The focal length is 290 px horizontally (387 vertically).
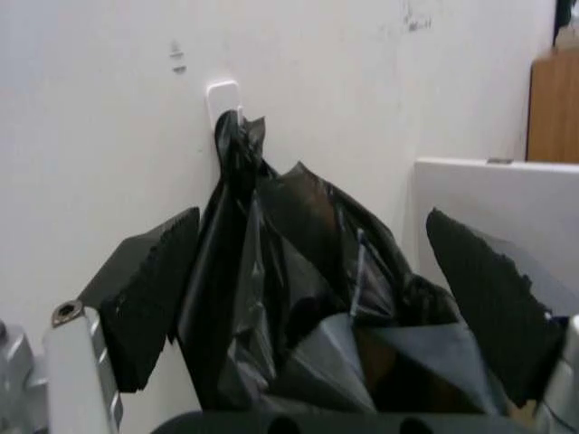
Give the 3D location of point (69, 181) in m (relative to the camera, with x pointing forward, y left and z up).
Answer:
(0.302, 0.228, 0.031)

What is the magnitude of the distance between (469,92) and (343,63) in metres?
0.619

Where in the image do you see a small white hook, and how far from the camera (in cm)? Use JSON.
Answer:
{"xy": [223, 93], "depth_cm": 40.2}

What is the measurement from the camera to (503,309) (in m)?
0.085

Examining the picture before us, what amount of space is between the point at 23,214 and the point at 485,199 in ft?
2.515

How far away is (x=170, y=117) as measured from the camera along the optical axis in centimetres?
36.2

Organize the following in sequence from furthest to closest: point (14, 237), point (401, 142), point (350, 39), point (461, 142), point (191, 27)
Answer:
1. point (461, 142)
2. point (401, 142)
3. point (350, 39)
4. point (191, 27)
5. point (14, 237)

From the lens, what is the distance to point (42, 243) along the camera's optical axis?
29.3cm

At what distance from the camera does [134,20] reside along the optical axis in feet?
1.067

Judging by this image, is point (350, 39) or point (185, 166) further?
point (350, 39)

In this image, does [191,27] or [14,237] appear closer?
[14,237]

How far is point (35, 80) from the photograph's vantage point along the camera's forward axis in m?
0.277

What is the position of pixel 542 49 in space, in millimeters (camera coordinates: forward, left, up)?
(1369, -1202, 609)

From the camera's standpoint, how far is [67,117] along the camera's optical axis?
0.971 ft

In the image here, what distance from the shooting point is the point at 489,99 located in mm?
1055

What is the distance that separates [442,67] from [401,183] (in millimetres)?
296

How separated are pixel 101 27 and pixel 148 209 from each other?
0.506ft

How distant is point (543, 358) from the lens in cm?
7.4
